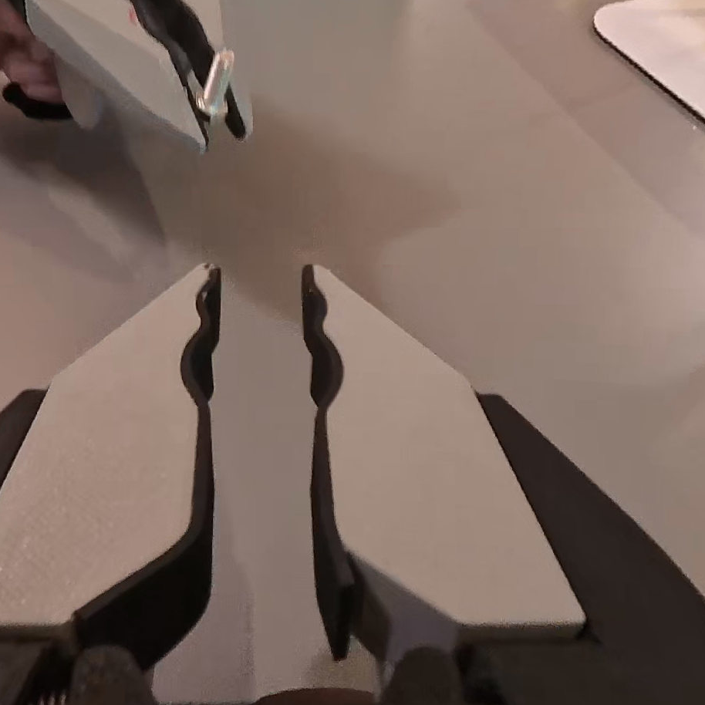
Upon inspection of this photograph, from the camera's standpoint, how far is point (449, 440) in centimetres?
8.9

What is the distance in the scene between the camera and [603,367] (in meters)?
0.250

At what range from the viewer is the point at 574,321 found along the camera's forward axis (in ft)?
0.855

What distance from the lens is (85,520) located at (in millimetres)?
71

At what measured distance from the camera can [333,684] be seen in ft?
0.568

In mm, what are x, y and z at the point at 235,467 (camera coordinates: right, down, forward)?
(-40, 38, 203)

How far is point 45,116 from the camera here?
0.271 m

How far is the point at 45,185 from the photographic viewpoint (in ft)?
0.856

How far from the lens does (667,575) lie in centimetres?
7.6

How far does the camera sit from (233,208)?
270 millimetres
